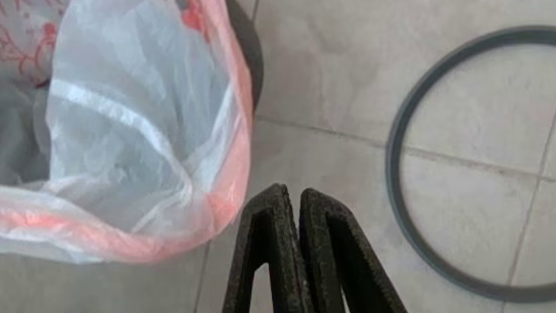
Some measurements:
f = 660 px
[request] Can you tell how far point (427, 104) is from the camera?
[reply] 64.0 cm
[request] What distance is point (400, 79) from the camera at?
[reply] 64.5 cm
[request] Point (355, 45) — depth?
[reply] 65.3 cm
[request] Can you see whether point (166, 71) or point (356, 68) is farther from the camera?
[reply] point (356, 68)
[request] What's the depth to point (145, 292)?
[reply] 70.5 cm
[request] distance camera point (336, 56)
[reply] 65.7 cm
